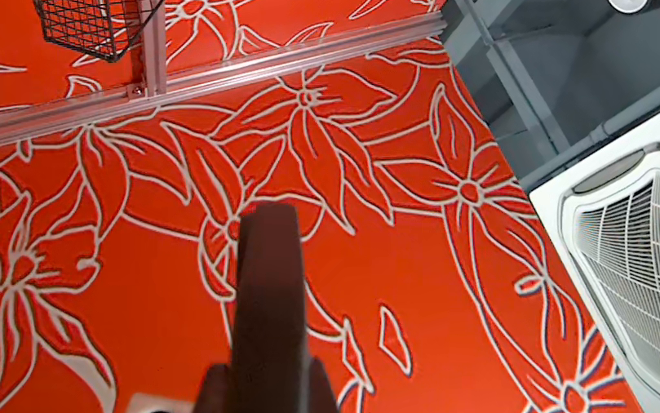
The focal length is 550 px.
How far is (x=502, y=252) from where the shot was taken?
935 mm

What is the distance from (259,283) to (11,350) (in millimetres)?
775

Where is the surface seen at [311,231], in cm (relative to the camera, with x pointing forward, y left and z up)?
(86.7, 3.4, -2.8)

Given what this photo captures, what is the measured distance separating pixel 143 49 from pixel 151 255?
10.95 inches

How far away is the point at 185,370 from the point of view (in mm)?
772

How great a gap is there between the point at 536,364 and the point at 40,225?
0.734 m

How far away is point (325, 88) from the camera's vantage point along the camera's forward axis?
0.944 meters

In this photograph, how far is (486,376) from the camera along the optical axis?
87.6 cm

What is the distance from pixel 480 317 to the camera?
0.896m

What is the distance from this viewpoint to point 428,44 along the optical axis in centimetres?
102.2

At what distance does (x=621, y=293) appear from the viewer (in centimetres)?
238.6

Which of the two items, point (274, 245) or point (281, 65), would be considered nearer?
point (274, 245)

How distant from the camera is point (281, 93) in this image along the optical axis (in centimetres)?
92.0

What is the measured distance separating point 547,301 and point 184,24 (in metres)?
0.666

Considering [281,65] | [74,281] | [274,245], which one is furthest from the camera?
[281,65]

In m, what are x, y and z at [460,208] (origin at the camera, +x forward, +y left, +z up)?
(0.940, -0.201, 0.008)

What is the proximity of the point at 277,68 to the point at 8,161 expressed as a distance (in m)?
0.449

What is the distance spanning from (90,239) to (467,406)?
565 millimetres

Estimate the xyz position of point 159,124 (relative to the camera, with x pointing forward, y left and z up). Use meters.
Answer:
(0.851, 0.276, 0.124)

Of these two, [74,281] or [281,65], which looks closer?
[74,281]

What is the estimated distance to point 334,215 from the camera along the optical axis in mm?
882

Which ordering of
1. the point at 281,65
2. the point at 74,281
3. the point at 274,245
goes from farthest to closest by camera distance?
the point at 281,65, the point at 74,281, the point at 274,245
